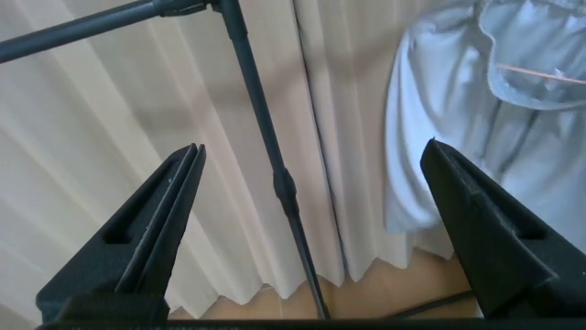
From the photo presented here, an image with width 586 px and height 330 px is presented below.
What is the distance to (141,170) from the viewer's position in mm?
719

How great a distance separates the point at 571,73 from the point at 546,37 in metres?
0.056

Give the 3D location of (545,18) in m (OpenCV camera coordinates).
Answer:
(0.315, -0.179, 0.364)

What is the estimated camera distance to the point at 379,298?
3.631ft

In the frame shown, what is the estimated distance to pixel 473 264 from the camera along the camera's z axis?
0.123 metres

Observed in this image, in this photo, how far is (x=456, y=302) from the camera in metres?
1.037

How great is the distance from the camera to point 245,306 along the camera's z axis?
1.212 meters

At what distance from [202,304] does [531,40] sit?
126.4 centimetres

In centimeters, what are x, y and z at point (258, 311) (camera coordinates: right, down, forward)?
(-12.3, 58.5, 118.1)

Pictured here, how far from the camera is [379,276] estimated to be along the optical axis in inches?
45.90

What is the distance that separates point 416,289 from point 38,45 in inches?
48.53

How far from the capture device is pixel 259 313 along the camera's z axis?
117.8 cm

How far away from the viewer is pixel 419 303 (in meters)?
1.066

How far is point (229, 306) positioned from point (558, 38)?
1263 millimetres

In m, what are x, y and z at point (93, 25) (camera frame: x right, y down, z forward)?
(-0.190, -0.135, 0.287)

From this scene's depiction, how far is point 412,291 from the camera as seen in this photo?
3.615 ft

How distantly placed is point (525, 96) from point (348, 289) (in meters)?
0.953
